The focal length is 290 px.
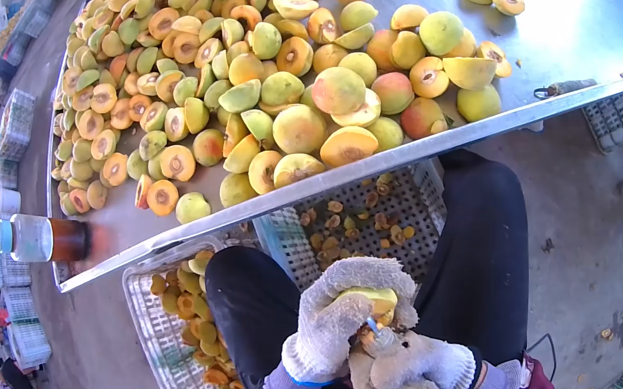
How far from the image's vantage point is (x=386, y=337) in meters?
0.217

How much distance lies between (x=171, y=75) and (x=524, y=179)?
0.887 meters

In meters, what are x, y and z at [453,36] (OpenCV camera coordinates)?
(0.176, -0.205, 0.305)

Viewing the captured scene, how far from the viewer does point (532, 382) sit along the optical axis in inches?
8.34

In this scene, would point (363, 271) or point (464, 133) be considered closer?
point (363, 271)

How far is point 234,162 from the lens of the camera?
0.385m

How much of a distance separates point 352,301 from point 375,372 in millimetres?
71

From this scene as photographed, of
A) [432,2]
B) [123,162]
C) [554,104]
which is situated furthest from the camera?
[123,162]

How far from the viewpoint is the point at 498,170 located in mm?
302

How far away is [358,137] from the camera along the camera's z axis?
1.098 ft

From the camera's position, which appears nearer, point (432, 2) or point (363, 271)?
point (363, 271)

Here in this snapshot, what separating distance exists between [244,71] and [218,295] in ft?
1.096

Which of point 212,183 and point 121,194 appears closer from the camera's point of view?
point 212,183

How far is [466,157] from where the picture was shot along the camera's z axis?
0.397 meters

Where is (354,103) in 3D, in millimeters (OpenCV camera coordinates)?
(51, -111, 340)

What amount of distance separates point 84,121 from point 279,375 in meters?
0.616

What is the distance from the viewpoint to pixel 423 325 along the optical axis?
348 millimetres

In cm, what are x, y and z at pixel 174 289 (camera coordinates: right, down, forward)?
(-39.8, 26.9, 75.0)

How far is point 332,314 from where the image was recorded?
20.2 centimetres

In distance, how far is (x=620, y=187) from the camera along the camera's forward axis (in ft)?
1.834

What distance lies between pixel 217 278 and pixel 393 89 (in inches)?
14.37

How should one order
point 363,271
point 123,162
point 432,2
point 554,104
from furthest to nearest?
point 123,162, point 432,2, point 554,104, point 363,271

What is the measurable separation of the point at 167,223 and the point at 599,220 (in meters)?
1.153
